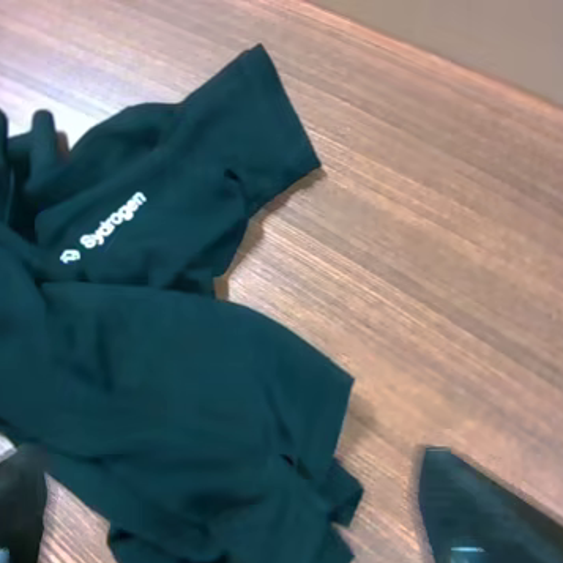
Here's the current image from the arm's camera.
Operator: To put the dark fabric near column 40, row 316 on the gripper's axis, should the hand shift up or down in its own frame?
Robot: It's down in the gripper's frame.
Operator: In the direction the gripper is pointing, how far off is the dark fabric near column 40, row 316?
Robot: 23.3 centimetres or so.
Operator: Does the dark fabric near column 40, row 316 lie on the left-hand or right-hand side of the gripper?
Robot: Pretty sure it's left.
